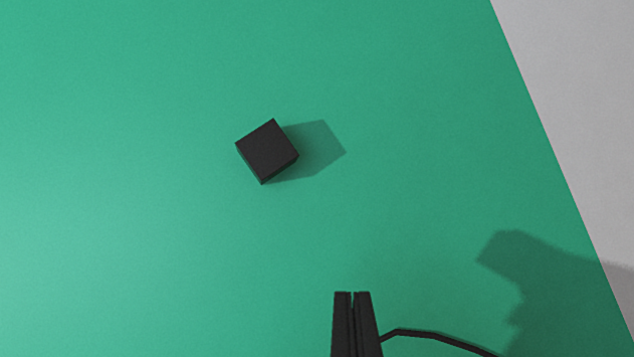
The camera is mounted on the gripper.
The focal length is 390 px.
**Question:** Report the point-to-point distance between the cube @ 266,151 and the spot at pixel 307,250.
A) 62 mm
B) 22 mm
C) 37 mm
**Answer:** A

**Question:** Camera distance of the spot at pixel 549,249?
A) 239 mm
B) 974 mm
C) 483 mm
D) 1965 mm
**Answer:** A

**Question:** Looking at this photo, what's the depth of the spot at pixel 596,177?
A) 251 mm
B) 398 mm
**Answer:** A

